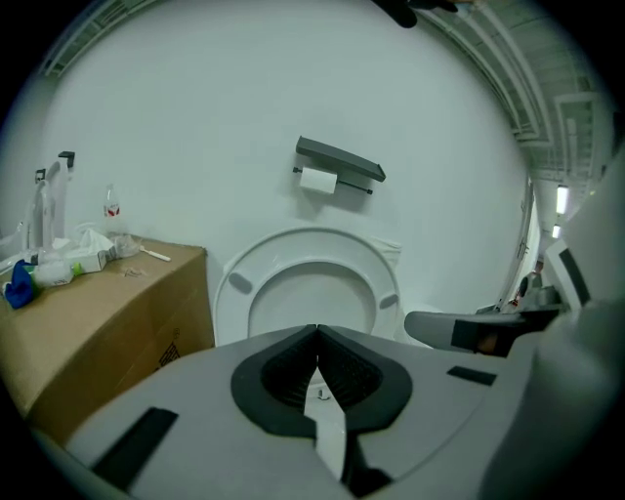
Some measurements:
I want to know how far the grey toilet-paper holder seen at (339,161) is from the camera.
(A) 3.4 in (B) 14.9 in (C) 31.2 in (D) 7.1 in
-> B
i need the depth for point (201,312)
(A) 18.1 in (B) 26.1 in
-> A
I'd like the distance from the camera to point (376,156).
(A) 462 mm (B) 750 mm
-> A
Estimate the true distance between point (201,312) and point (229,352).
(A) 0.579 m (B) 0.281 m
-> A
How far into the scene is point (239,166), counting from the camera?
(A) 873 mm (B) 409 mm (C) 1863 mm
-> B
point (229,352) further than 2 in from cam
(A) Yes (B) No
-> A
